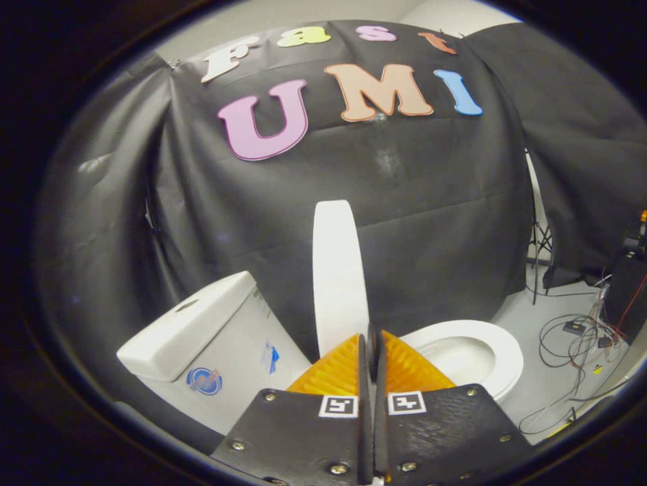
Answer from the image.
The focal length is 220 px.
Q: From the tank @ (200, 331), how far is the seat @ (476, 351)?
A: Roughly 51.8 cm.
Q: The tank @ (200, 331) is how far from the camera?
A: Roughly 20.7 cm.
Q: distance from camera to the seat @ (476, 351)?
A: Roughly 34.2 cm.
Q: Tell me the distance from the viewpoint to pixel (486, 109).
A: Roughly 59.9 cm.
